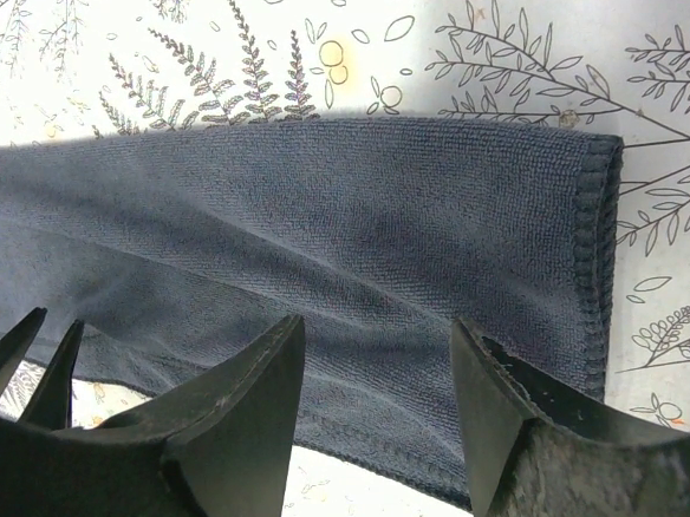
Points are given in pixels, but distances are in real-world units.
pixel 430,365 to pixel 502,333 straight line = 0.032 m
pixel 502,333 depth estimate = 0.162 m
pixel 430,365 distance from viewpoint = 0.182 m
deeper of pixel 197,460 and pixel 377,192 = pixel 377,192
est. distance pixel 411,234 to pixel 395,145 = 0.030 m
